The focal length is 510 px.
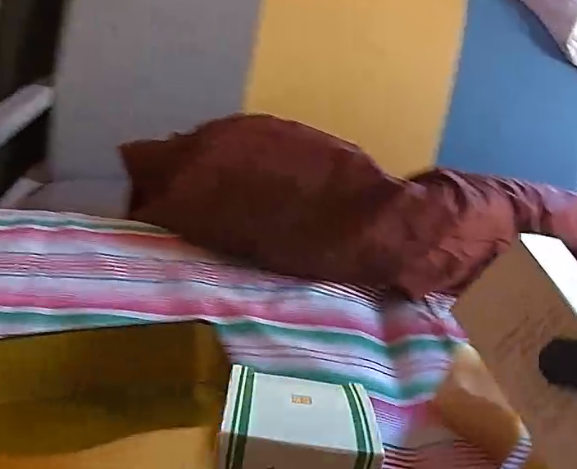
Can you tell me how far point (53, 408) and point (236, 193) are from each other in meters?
0.23

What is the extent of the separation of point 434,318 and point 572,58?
0.82m

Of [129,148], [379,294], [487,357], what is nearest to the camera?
[487,357]

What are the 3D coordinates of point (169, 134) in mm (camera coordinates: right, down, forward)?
(-221, -195, 929)

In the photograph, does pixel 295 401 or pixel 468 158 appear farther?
pixel 468 158

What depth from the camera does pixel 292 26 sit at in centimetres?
88.3

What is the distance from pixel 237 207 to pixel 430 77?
0.66 meters

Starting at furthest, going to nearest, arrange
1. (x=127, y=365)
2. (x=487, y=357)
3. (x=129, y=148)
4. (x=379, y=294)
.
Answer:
1. (x=129, y=148)
2. (x=379, y=294)
3. (x=127, y=365)
4. (x=487, y=357)

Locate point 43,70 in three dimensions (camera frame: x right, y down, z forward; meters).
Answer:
(-0.498, -0.371, 0.935)

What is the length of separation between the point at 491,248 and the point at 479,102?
0.61m

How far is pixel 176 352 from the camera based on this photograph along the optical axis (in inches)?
11.33

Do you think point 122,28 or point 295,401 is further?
point 122,28

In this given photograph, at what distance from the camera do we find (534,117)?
0.96 meters

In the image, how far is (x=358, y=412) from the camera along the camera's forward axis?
0.09 m

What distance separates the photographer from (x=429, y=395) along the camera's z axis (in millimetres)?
344

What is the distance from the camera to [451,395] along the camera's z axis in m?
0.30

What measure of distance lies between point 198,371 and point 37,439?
0.352 feet

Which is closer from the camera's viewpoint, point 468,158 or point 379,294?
point 379,294

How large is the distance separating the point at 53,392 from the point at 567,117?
1.08 meters

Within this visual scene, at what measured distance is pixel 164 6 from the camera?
2.822 ft

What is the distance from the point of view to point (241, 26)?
878 millimetres

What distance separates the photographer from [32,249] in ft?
1.31

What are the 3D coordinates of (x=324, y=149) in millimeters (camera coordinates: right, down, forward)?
(32, -77, 447)
